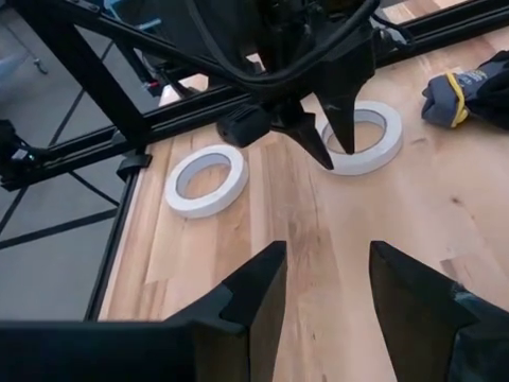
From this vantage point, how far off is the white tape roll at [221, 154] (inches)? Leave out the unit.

18.6

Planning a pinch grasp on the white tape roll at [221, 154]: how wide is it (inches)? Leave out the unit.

4.3

